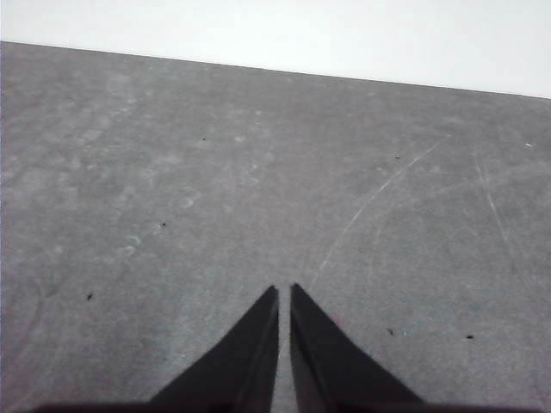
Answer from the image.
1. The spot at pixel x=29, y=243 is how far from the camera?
11.2 inches
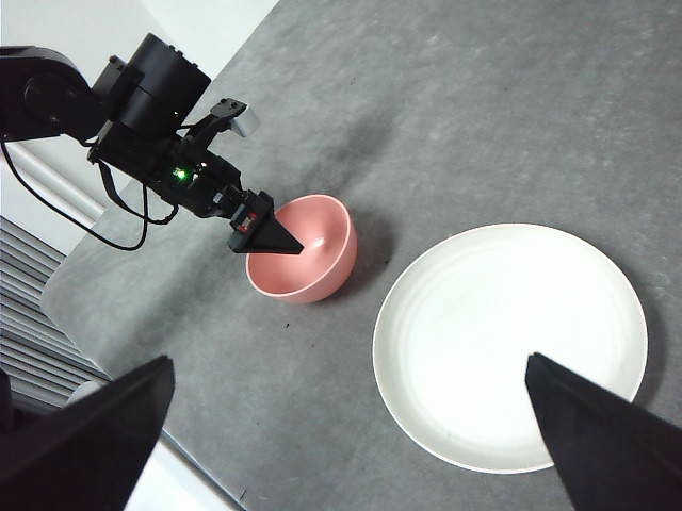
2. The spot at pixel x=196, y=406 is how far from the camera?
19.5 inches
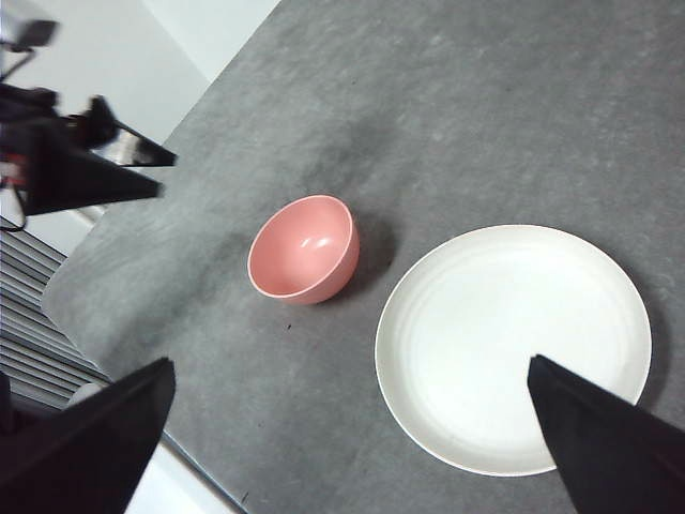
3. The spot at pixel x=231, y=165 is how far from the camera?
28.3 inches
